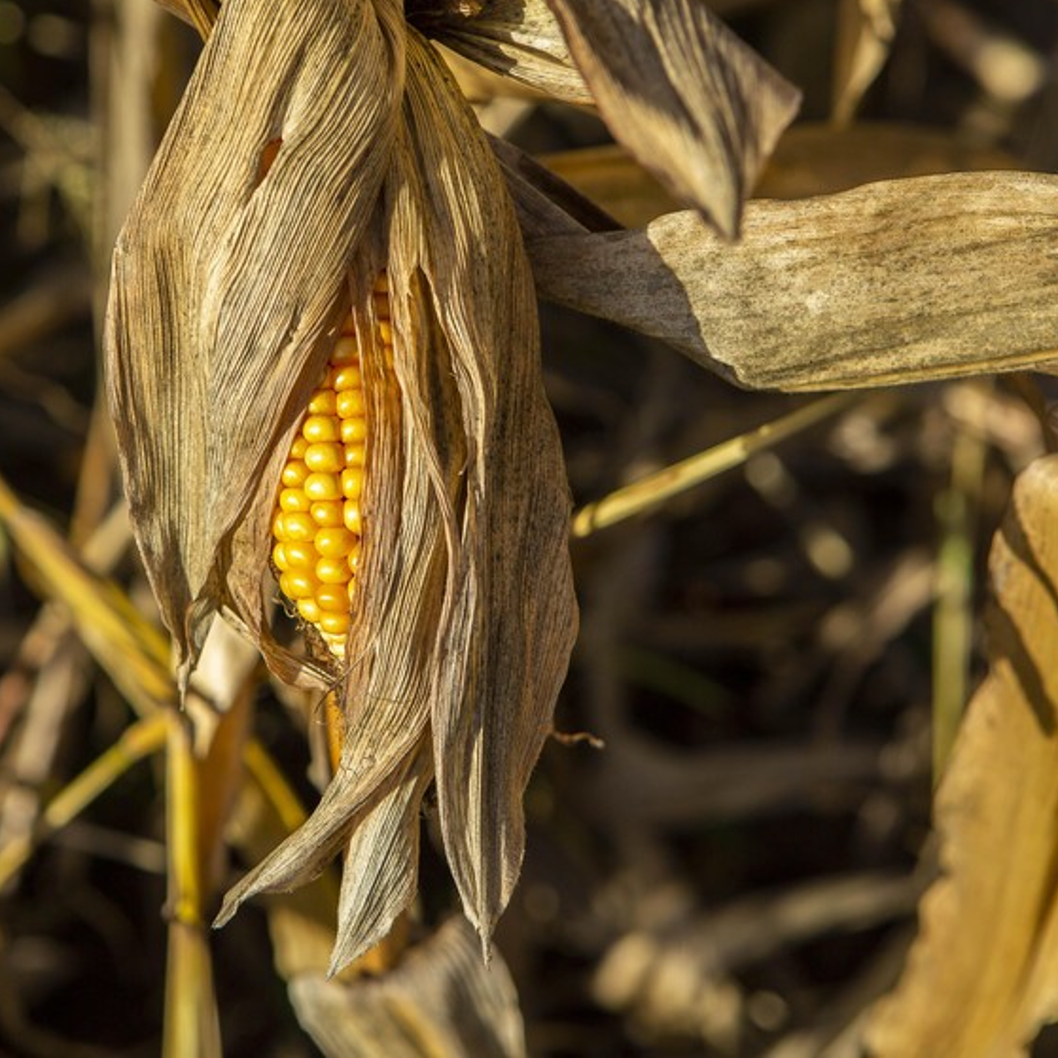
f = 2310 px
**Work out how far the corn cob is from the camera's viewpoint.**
Around 47.4 centimetres.

